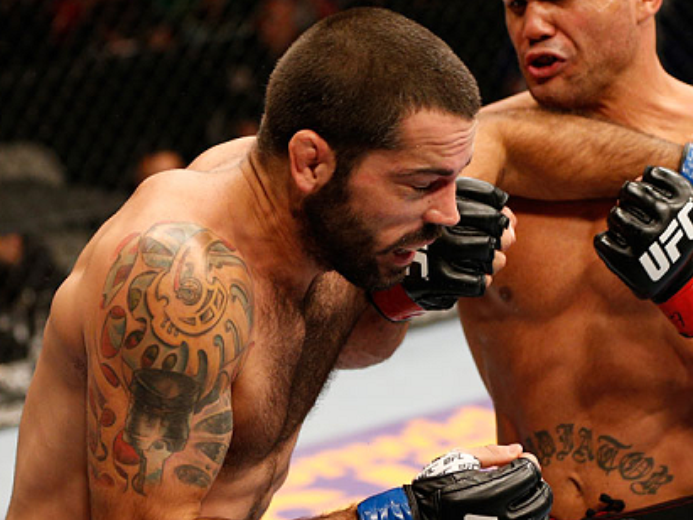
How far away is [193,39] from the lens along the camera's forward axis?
19.7ft

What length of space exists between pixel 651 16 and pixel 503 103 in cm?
28

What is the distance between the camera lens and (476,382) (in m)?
4.90

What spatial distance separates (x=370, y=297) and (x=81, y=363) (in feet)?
1.82

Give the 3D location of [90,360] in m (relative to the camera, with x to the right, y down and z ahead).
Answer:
(-0.29, 0.11, 1.58)

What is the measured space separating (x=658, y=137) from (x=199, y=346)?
0.95 metres

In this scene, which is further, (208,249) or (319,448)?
(319,448)

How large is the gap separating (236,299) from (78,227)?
4451mm

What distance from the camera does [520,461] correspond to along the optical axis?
5.61ft

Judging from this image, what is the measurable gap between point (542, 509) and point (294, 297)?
416 mm

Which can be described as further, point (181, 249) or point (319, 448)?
point (319, 448)

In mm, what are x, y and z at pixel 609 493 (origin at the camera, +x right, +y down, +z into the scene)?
(410, 364, 2136)

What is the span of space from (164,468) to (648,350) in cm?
90

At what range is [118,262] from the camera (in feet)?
5.15

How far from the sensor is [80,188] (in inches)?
215

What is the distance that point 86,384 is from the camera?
65.7 inches

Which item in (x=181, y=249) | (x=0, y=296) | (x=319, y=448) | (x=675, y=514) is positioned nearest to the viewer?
(x=181, y=249)

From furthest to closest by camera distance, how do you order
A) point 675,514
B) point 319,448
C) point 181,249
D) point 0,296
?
point 0,296
point 319,448
point 675,514
point 181,249

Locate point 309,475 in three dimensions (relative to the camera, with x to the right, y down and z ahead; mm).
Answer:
(-110, 638, 4101)

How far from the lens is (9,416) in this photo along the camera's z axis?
16.1ft

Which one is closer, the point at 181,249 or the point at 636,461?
the point at 181,249

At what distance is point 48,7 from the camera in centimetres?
617

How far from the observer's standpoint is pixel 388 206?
1.67m
